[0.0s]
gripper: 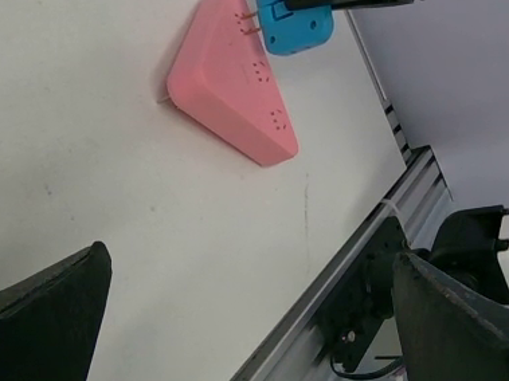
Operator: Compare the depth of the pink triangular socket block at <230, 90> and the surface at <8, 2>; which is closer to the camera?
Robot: surface at <8, 2>
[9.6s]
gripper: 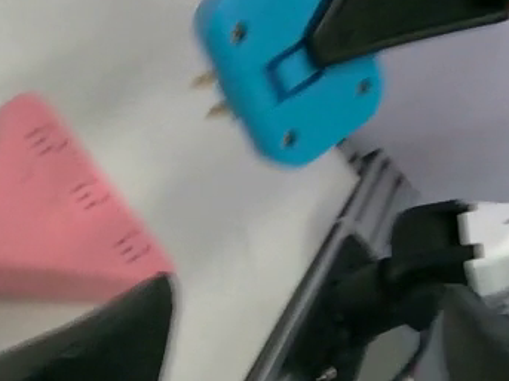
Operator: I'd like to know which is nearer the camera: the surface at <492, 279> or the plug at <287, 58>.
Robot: plug at <287, 58>
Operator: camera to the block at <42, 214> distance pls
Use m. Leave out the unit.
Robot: 0.343
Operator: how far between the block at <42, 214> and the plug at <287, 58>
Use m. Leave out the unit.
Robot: 0.205
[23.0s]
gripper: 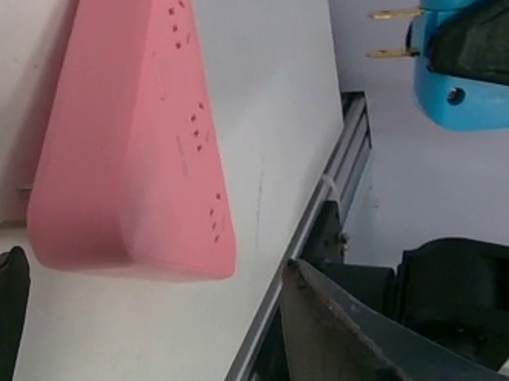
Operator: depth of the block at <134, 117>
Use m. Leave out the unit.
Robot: 0.179
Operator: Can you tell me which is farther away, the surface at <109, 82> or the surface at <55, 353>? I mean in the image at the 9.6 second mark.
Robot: surface at <109, 82>
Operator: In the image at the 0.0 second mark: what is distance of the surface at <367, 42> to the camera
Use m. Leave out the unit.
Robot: 0.733
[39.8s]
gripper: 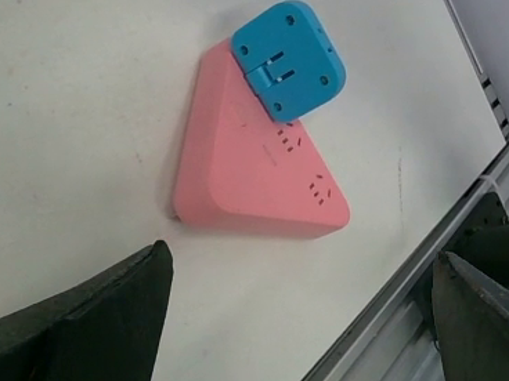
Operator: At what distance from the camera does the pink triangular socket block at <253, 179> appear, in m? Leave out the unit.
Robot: 0.321
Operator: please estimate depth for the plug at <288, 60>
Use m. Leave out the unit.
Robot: 0.326
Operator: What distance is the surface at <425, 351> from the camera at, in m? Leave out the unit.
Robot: 0.449
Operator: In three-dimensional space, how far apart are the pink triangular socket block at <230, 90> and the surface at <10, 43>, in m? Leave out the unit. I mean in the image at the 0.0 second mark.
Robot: 0.145
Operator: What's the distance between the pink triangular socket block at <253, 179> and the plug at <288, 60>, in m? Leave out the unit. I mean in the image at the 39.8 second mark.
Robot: 0.075
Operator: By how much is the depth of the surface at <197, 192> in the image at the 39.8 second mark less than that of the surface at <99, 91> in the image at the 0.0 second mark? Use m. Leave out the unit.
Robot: 0.053
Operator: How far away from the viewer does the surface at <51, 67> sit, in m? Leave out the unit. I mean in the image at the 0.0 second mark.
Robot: 0.329
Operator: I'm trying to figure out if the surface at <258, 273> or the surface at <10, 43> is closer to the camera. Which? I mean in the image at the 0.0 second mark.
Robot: surface at <10, 43>
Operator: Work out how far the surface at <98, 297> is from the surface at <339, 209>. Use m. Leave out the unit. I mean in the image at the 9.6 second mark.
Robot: 0.327
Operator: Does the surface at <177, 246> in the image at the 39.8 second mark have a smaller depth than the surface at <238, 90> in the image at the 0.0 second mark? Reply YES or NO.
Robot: YES
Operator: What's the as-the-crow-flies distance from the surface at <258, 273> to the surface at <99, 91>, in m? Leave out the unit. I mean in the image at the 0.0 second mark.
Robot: 0.186
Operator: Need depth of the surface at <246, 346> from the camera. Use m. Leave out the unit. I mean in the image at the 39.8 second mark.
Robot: 0.345
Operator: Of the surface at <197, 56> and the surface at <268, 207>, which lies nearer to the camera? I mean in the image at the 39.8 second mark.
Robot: surface at <268, 207>
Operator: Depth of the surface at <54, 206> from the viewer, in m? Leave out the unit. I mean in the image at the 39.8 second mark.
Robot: 0.294
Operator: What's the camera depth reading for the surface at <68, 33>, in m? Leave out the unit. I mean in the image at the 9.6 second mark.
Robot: 0.482
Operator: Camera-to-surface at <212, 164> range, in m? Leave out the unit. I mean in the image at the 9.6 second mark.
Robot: 0.525
